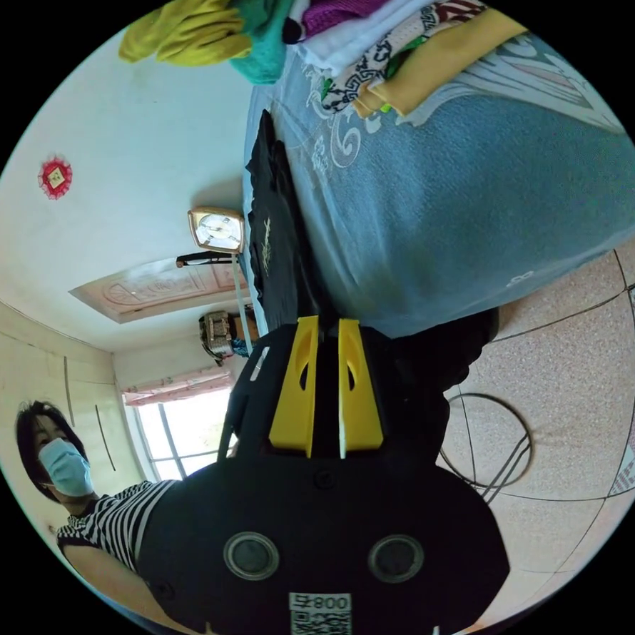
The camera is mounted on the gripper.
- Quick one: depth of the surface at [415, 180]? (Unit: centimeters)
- It's about 9.3 cm away.
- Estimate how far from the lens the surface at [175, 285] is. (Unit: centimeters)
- That's 211.4 cm.
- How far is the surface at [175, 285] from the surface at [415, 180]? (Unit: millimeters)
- Estimated: 2729 mm.
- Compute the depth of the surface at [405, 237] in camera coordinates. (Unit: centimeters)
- It's roughly 11.6 cm from the lens.
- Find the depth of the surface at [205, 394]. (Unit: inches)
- That's 129.6 in.
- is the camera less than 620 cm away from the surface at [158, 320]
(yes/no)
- Yes.
